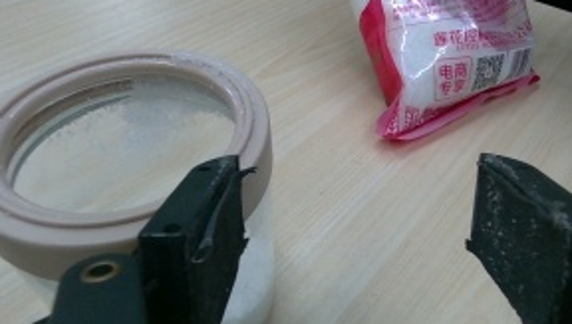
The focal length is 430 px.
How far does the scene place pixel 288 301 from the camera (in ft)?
0.609

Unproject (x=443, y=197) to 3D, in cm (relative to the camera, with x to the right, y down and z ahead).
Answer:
(8.5, 1.9, 22.5)

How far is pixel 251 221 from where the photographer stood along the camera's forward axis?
4.63 inches

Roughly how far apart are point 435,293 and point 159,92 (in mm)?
141

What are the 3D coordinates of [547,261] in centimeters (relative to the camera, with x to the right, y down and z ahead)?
(4.6, 1.7, 7.2)

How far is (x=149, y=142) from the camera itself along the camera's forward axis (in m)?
0.156

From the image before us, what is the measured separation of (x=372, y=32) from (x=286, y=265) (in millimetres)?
152

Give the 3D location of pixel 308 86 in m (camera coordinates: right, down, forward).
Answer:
(0.016, -0.052, 0.295)

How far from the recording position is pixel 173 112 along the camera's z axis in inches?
6.02

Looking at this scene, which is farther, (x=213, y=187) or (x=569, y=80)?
(x=569, y=80)

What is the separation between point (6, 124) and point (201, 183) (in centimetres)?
7.3

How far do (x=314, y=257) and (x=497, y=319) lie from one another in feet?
0.275

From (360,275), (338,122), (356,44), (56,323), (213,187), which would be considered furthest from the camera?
(356,44)

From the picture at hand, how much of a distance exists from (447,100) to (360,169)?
0.071m

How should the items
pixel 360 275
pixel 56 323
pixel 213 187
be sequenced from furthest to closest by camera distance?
pixel 360 275 → pixel 213 187 → pixel 56 323

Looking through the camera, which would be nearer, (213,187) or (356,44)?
(213,187)

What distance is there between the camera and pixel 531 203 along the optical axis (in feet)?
0.249

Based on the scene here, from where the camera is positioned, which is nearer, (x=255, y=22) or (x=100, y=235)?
(x=100, y=235)

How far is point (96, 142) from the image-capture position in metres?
0.148

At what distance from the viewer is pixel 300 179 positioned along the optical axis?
9.22 inches

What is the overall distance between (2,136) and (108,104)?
0.112 ft

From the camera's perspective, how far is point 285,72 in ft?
1.004

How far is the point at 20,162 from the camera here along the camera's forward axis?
0.409 feet
